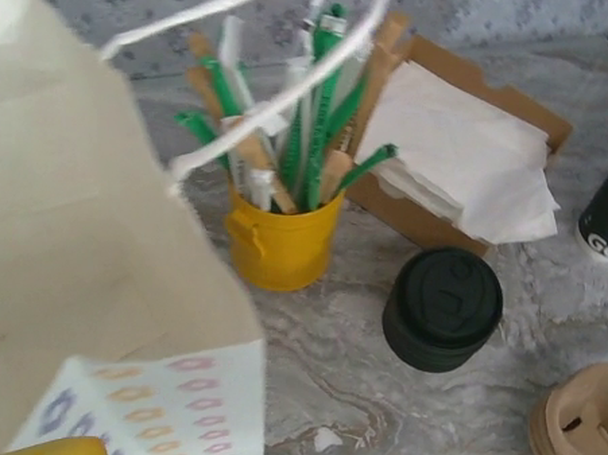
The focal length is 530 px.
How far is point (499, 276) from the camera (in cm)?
52.6
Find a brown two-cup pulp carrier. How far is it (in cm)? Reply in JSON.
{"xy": [592, 424], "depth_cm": 43.3}
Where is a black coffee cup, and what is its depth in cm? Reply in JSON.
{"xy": [445, 303], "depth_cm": 41.2}
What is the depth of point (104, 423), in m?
0.188
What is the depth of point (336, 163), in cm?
29.4
